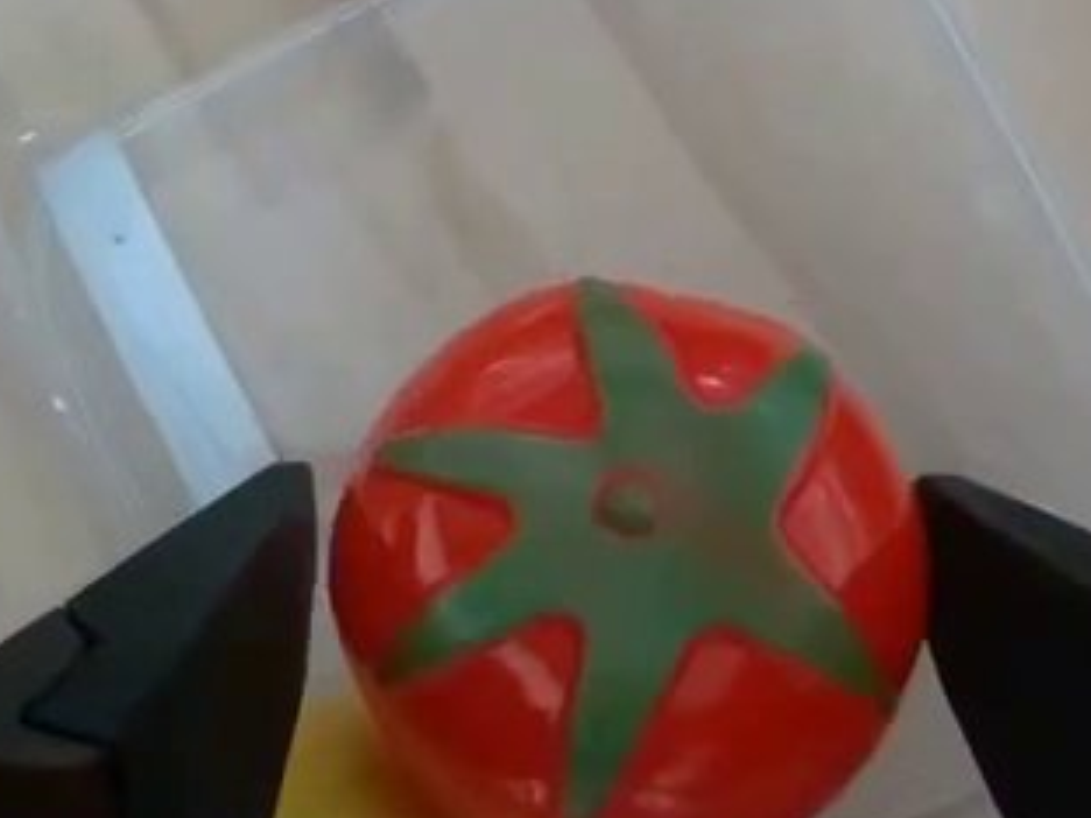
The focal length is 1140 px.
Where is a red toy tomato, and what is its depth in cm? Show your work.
Location: (627, 557)
Endpoints: (366, 462), (897, 698)
Span in pixels = sqrt((897 - 366)**2 + (698 - 462)**2) = 581 px
True span ~ 4.7 cm
Distance = focal length * true span / span in pixels = 1140 * 4.7 / 581 = 9.2 cm
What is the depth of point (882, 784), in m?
0.14
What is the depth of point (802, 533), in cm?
8.9
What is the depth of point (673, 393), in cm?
9.2
